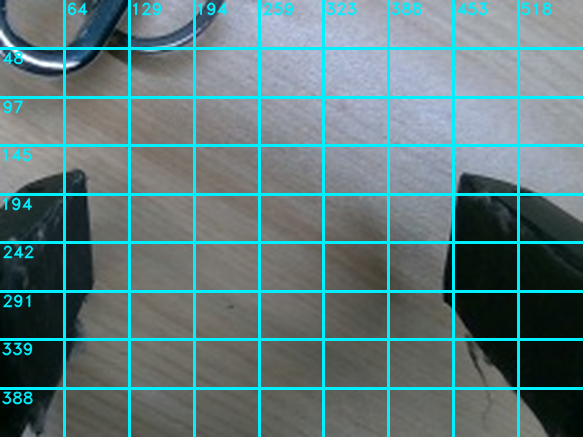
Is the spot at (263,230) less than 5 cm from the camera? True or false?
False.

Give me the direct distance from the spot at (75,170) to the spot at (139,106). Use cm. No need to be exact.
About 2 cm.

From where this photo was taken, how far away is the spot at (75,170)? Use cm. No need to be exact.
About 10 cm.

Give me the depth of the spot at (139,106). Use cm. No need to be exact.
About 11 cm.

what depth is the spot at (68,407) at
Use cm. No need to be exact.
About 10 cm.

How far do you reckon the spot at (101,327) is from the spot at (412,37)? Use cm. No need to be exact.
About 9 cm.

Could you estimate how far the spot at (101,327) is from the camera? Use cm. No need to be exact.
About 10 cm.

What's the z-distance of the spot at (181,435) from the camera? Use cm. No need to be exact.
About 11 cm.

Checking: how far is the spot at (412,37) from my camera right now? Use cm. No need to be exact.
About 12 cm.

